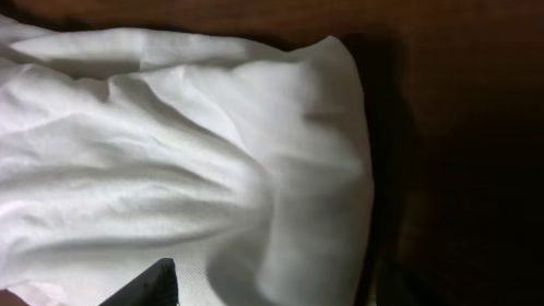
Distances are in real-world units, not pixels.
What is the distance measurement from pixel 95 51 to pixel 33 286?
0.386 feet

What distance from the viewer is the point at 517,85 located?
0.10 metres

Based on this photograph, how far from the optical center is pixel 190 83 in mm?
126

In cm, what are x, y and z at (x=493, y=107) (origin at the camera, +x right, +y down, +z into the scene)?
(6.2, -1.3, 9.9)

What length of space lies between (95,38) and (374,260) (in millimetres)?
159

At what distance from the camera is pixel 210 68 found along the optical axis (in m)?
0.12

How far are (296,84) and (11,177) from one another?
5.72 inches

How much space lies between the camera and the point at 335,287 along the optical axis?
0.342 ft

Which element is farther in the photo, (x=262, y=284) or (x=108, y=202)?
(x=108, y=202)

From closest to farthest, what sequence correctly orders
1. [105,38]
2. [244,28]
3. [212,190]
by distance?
[212,190]
[244,28]
[105,38]

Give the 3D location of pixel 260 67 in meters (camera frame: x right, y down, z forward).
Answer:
(-0.003, -0.027, 0.110)

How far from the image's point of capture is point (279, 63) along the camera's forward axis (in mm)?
108

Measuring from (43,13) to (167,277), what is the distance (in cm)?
23.5

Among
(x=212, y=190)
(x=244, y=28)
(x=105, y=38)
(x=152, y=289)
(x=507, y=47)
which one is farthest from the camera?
(x=105, y=38)

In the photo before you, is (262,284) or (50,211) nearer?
(262,284)

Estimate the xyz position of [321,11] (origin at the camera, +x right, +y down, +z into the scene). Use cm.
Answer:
(1.8, -5.2, 13.0)

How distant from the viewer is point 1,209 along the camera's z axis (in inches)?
6.49

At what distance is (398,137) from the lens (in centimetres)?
11.2

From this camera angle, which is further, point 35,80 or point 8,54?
point 8,54

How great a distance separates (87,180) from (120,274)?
0.130 ft

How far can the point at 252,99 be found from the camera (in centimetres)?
11.2

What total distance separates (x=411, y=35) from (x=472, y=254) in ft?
0.23

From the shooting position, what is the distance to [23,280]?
0.16 m
